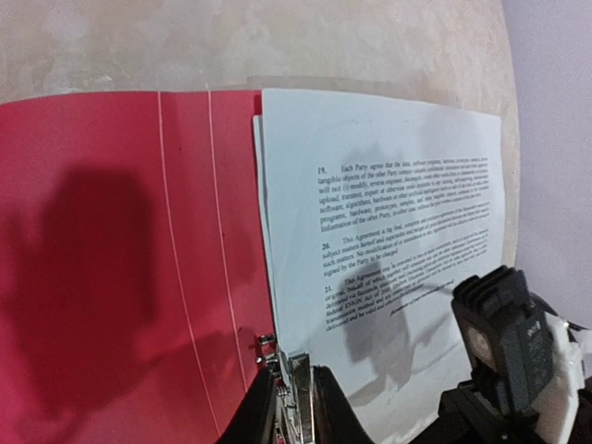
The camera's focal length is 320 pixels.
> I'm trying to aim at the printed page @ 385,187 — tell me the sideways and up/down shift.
0.049 m right / 0.032 m up.
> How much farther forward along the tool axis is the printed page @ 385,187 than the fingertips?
Roughly 0.096 m.
